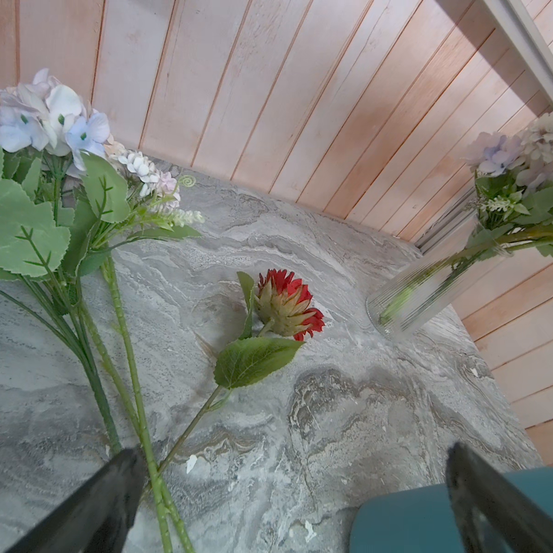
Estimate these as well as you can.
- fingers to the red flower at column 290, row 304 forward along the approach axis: 22.1 centimeters
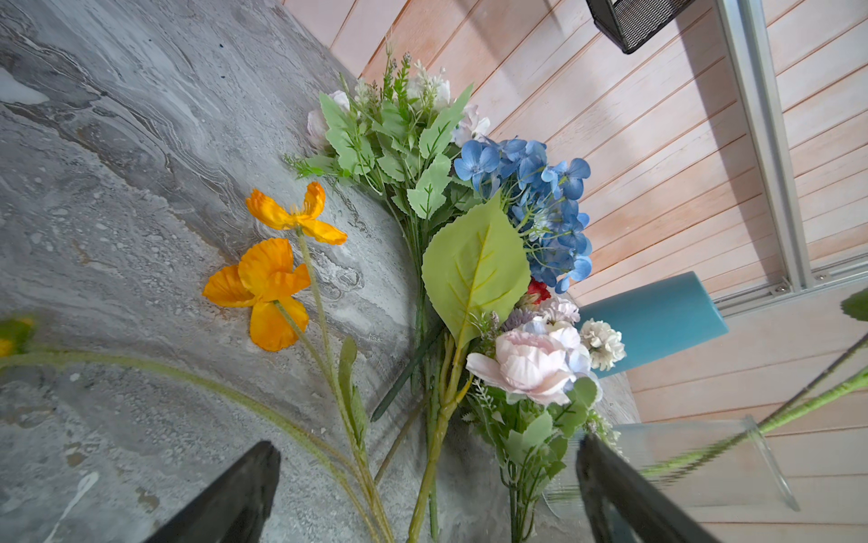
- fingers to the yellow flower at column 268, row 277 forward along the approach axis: 11.1 centimeters
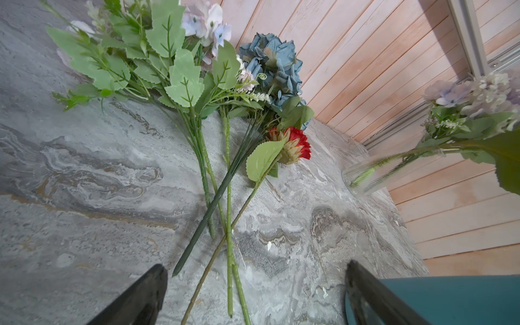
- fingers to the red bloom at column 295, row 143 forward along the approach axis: 24.3 centimeters
